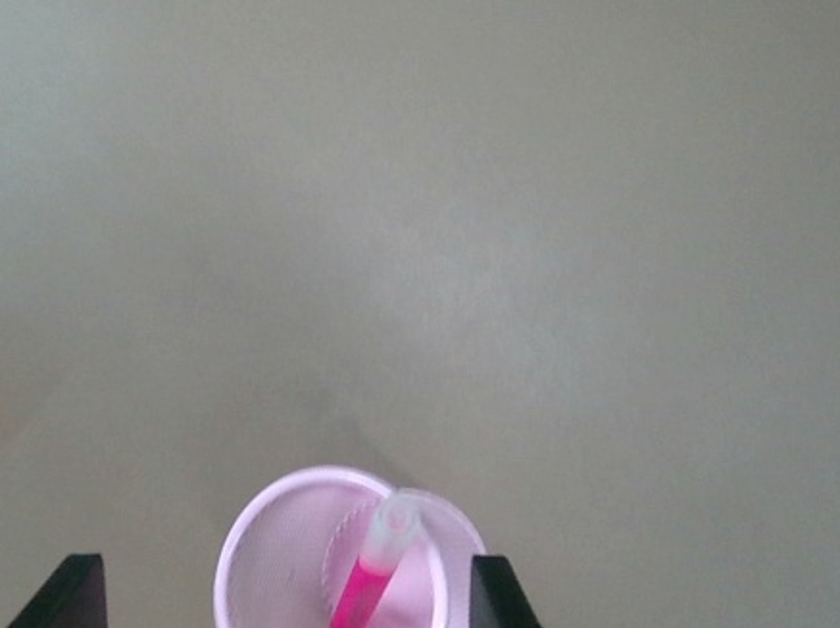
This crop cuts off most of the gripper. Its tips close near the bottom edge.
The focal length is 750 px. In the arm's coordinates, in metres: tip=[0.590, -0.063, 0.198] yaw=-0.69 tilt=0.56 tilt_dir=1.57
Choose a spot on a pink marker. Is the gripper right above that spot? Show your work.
Pink marker: pixel (395, 523)
Spot straight below the gripper: (476, 598)
Gap right in the picture ≈ -0.001 m
Gap up in the picture ≈ 0.025 m
Picture right, in the arm's axes = (cos(yaw), sin(yaw)) = (cos(-0.69), sin(-0.69)) = (0.771, -0.637)
Picture up, in the arm's axes = (-sin(yaw), cos(yaw)) = (0.637, 0.771)
Move = gap right × picture right + gap up × picture up = -0.001 × (0.771, -0.637) + 0.025 × (0.637, 0.771) = (0.015, 0.020) m
Target = tip + move = (0.590, -0.063) + (0.015, 0.020) = (0.605, -0.043) m
Distance to move = √(0.015² + 0.020²) = 0.025 m
Lined up (within 0.02 m)? 0.025 ≥ 0.02, so no
